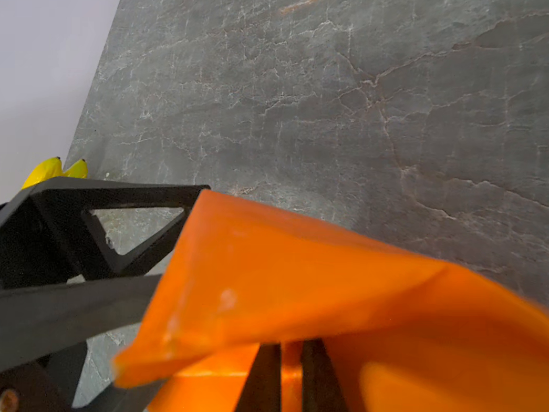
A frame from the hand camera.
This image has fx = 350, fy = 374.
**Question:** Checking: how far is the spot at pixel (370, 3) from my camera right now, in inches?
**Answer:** 10.0 inches

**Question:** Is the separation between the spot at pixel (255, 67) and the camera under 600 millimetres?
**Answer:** yep

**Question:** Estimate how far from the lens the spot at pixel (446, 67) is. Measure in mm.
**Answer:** 212 millimetres

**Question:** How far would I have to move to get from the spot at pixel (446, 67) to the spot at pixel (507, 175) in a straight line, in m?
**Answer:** 0.074 metres

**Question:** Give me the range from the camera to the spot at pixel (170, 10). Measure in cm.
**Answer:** 45.6 centimetres

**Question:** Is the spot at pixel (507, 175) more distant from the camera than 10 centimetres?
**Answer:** yep

